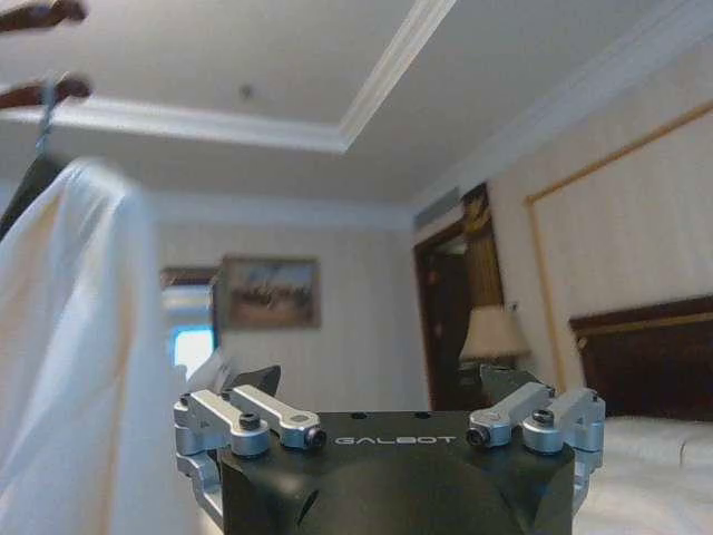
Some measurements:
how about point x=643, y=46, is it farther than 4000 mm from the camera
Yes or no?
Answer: No
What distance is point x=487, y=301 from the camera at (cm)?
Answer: 318.3 cm
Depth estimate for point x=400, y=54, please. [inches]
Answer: 89.1 in
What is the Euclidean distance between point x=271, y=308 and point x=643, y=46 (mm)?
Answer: 2944 mm
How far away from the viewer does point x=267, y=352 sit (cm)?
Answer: 354.5 cm
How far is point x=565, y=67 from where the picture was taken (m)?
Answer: 2.386 m
